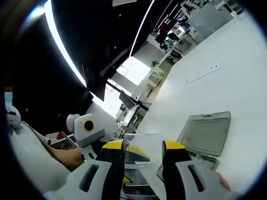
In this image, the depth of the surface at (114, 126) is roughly 419.5 cm.
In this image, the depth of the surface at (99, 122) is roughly 18.6 cm.
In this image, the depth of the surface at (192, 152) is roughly 20.0 cm.
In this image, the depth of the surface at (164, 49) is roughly 394.9 cm.
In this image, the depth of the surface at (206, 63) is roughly 39.5 cm.
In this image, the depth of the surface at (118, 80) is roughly 474.3 cm.
